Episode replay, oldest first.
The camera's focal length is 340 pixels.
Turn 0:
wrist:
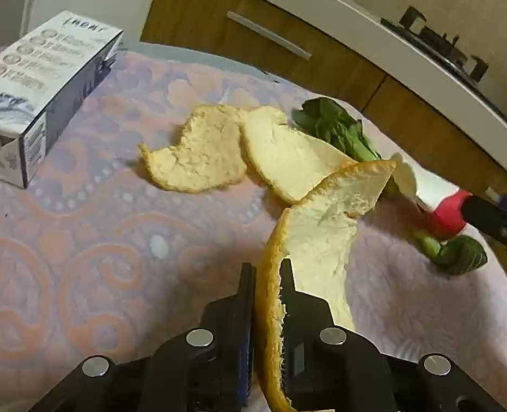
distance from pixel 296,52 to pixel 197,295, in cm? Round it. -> 39 centimetres.
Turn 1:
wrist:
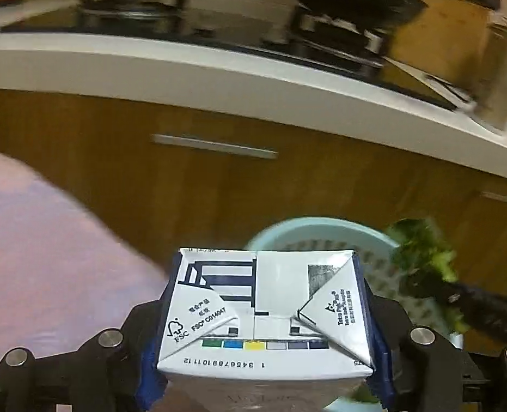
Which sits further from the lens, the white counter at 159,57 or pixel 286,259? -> The white counter at 159,57.
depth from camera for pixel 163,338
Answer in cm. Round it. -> 8 centimetres.
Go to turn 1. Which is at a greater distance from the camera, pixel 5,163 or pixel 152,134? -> Pixel 152,134.
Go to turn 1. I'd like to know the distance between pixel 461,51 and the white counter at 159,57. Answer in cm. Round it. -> 92 centimetres.
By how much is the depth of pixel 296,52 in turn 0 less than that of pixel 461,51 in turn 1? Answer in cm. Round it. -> 35 centimetres.
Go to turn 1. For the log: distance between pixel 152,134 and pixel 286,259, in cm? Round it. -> 31 centimetres.
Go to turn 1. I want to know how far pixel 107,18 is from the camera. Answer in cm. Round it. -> 43 centimetres.
